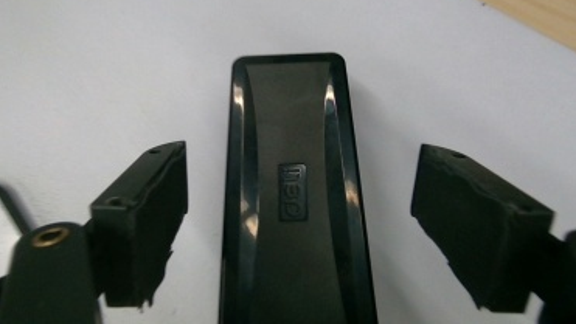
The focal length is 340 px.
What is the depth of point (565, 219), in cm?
13.5
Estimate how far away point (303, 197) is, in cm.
11.8
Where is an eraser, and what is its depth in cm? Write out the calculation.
Position in the image: (291, 185)
Endpoints: (227, 189), (359, 189)
Size in pixels = 359 − 227 = 132 px
Real size ≈ 4.7 cm
Distance = focal length × real size / size in pixels = 340 × 4.7 / 132 = 12.1 cm
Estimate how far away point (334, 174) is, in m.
0.12
